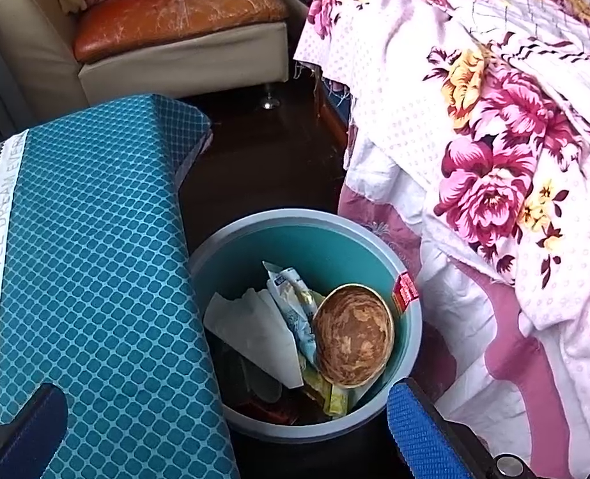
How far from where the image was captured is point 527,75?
15.07 inches

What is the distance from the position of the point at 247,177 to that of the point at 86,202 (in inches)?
31.87

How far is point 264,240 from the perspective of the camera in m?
0.431

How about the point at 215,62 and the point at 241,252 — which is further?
the point at 215,62

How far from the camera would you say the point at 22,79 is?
0.889m

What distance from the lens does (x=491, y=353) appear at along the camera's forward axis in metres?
0.349

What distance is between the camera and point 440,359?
1.654ft

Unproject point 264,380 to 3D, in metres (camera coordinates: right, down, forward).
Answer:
(-0.031, 0.158, 0.422)

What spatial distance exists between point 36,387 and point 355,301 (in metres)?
0.317

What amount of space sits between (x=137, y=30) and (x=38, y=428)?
3.793 feet

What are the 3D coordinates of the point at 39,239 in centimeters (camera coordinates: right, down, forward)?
(-25.5, -0.5, 33.6)

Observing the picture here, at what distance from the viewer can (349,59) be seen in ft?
2.025

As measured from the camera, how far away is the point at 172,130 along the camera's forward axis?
0.551 m

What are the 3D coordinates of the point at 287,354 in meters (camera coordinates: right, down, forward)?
(-0.006, 0.113, 0.375)

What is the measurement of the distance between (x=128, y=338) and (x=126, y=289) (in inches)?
1.82

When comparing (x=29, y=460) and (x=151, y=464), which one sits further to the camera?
(x=151, y=464)

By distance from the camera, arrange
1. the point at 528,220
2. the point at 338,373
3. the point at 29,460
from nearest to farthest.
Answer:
1. the point at 29,460
2. the point at 528,220
3. the point at 338,373

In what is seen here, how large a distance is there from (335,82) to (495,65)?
1.049ft

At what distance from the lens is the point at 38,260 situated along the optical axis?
319mm

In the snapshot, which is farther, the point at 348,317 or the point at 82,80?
the point at 82,80

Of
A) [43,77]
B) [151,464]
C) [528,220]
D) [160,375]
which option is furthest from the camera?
[43,77]

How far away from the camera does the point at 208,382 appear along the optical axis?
255mm

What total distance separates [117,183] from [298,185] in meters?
0.782
